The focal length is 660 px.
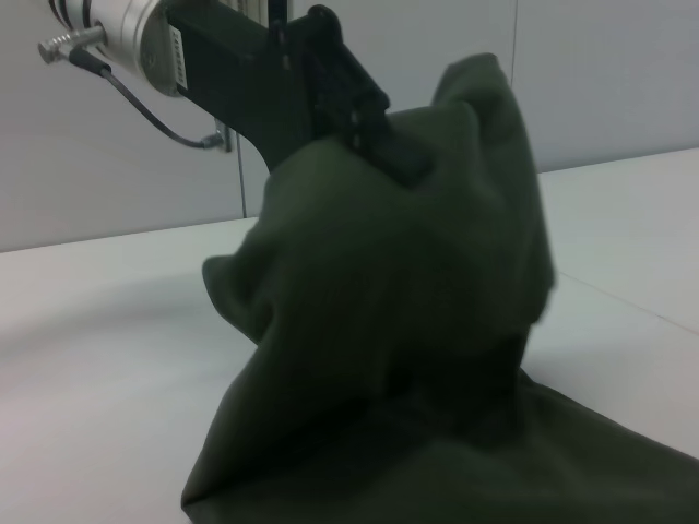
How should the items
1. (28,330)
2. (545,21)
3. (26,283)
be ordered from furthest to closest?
(545,21), (26,283), (28,330)

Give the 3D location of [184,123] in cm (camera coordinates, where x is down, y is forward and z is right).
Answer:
(-15.7, 74.3, -19.2)

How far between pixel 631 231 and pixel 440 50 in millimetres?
333

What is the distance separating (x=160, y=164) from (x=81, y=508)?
0.48 meters

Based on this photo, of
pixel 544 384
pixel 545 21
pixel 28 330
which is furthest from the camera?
pixel 545 21

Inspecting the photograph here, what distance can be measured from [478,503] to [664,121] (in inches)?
36.49

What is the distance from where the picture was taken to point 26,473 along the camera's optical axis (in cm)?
35.9

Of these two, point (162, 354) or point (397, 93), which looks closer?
point (162, 354)

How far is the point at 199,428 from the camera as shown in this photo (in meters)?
0.39

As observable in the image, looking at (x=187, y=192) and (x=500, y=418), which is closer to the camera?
(x=500, y=418)

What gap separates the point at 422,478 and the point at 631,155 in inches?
34.46

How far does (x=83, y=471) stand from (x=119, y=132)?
1.477 feet

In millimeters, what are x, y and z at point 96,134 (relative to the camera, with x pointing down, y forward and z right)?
(-137, 706, -274)

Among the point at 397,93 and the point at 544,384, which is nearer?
the point at 544,384

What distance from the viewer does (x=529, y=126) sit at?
0.95 meters

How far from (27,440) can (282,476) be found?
0.16 meters

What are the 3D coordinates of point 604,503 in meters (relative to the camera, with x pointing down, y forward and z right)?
(0.112, 0.310, 0.116)

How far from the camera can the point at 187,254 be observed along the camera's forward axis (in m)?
0.68

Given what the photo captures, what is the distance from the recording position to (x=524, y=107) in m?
0.94

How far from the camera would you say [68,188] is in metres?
0.71

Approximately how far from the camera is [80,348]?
1.612 ft

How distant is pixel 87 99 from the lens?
69.2cm

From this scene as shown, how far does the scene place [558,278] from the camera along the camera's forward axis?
0.59m
